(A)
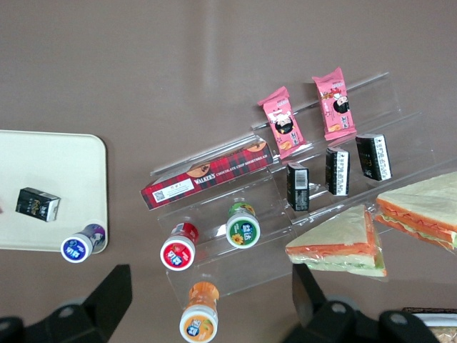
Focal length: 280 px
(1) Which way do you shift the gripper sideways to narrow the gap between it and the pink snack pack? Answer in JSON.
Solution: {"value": "right"}
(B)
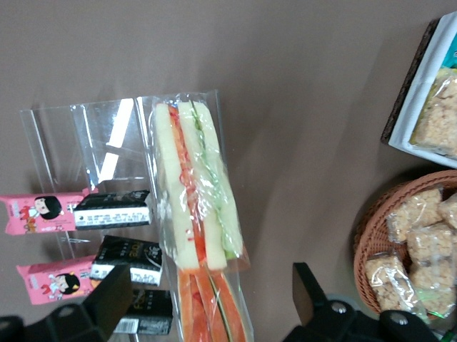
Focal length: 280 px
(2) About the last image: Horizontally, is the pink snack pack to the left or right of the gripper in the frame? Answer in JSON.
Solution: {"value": "left"}
